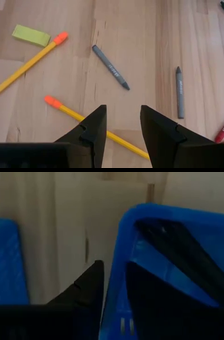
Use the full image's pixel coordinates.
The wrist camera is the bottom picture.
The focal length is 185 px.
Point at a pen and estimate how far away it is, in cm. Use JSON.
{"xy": [197, 257], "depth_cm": 11.8}
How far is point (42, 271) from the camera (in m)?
0.143
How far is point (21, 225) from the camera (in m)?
0.130
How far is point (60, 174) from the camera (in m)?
0.114
